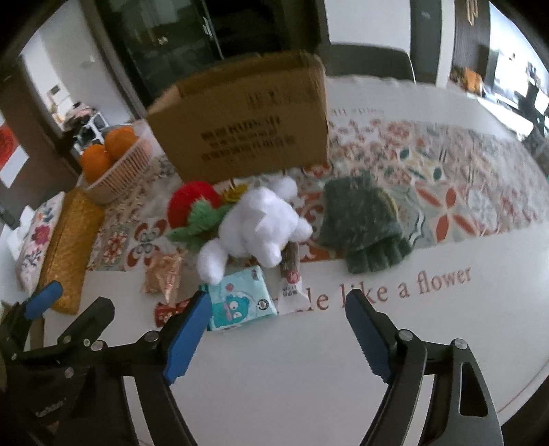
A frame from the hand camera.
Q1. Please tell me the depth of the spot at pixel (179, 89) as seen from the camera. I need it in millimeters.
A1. 286 mm

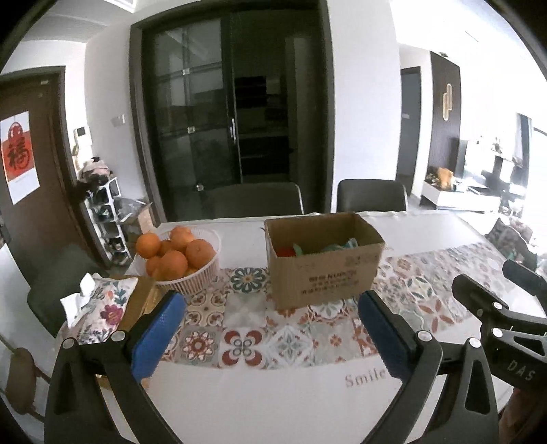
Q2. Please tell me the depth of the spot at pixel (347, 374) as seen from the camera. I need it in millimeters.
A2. 301 mm

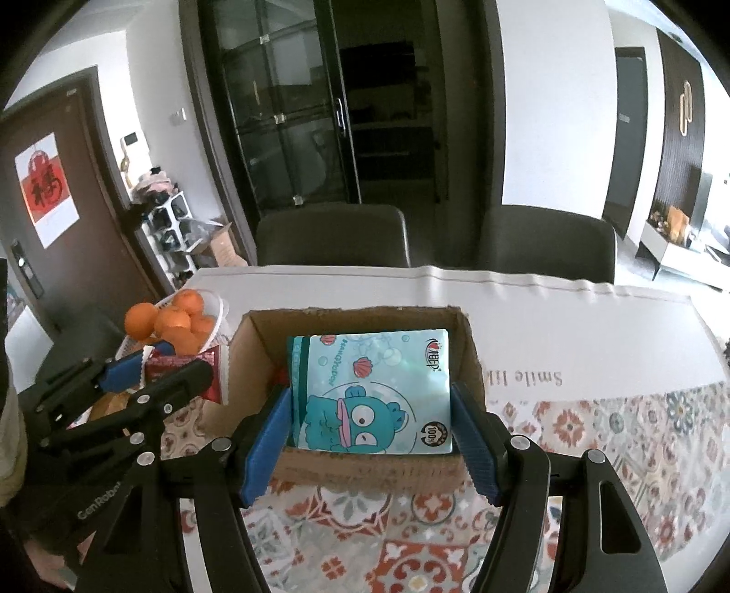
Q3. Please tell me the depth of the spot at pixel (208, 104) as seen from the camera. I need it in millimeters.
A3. 1048 mm

